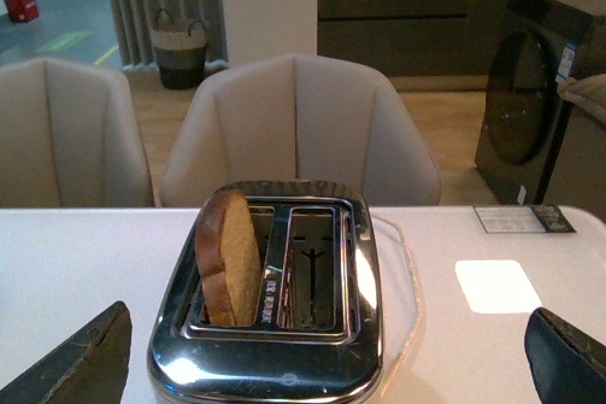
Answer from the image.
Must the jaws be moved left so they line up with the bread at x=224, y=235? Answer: Yes.
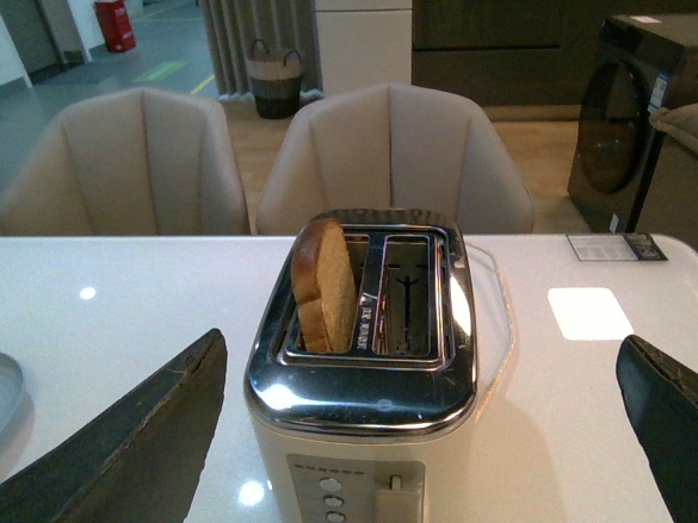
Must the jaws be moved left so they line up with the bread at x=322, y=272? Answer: Yes.
